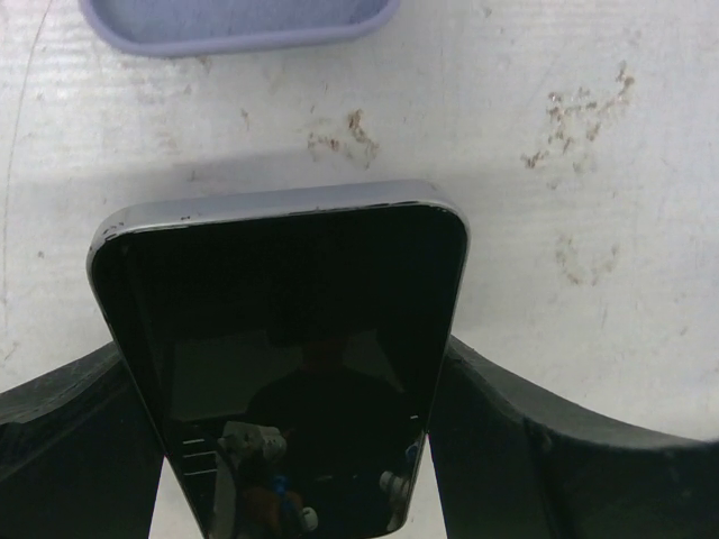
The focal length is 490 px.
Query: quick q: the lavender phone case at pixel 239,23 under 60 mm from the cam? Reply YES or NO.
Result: NO
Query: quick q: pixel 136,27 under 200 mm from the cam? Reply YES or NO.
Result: YES
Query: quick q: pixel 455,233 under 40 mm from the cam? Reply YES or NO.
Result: NO
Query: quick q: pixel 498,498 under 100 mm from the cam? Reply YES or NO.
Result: YES
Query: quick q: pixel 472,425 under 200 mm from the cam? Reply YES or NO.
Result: YES
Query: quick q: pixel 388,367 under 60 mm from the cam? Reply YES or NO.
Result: NO
